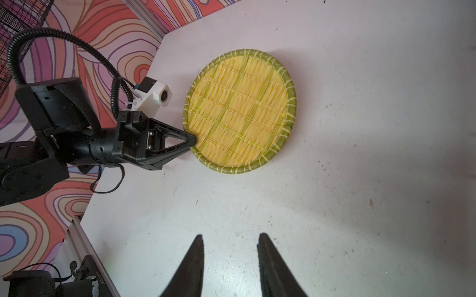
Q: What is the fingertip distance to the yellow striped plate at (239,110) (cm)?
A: I estimate 20.9 centimeters.
